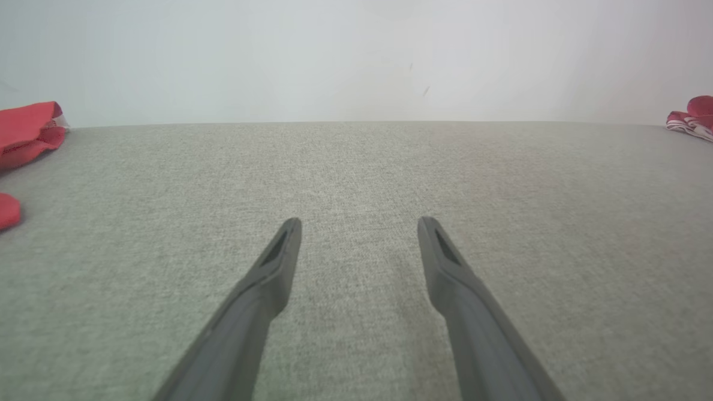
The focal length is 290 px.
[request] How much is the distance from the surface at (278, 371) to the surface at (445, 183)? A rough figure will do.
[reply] 137 mm
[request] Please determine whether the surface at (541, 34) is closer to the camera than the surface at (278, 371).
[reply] no
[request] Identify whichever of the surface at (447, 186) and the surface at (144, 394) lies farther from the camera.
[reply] the surface at (447, 186)
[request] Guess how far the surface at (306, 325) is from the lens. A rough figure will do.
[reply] 100 mm
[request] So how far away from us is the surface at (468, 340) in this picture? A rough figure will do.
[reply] 67 mm
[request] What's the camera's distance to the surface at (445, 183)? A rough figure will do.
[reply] 179 mm
